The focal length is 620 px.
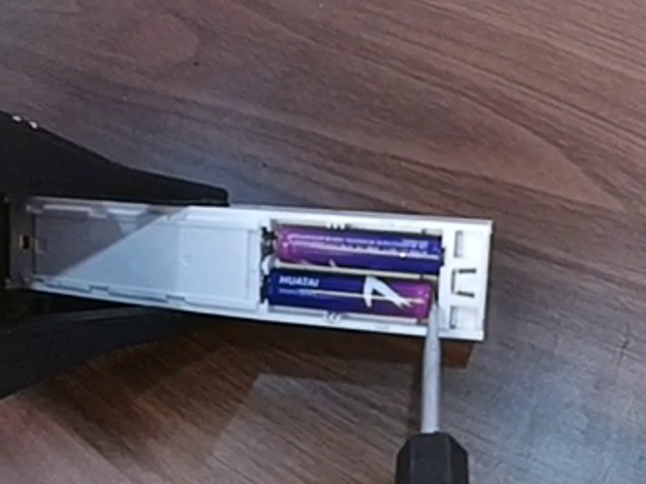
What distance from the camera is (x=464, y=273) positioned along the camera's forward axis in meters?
0.148

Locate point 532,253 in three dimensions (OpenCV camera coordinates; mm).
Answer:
(65, 4, 184)

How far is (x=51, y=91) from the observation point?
0.265 metres

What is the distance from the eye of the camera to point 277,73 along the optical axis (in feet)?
0.777

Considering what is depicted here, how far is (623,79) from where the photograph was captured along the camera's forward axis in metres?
0.204

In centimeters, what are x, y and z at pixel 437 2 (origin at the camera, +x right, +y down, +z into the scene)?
(4.5, -9.8, 23.7)

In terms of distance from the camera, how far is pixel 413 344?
0.180 m

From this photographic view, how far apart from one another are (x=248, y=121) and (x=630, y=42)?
0.495 feet

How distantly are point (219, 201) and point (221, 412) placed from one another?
64mm

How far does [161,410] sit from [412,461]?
0.364 ft

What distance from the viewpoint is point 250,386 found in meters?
0.186

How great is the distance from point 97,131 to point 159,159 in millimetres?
38

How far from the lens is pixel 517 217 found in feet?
0.623

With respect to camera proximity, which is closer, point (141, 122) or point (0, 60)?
point (141, 122)

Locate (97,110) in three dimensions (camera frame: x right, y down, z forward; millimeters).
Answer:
(-98, -56, 252)

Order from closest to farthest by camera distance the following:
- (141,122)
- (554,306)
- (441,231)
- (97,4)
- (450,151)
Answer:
1. (441,231)
2. (554,306)
3. (450,151)
4. (141,122)
5. (97,4)

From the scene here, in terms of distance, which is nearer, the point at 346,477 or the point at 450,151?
the point at 346,477

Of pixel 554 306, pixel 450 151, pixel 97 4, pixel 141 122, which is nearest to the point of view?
pixel 554 306

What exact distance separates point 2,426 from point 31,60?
177mm

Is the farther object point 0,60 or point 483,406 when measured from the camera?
point 0,60

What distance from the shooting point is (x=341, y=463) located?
0.170m

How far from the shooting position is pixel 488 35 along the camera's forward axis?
22.4 cm

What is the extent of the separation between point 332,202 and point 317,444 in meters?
0.079
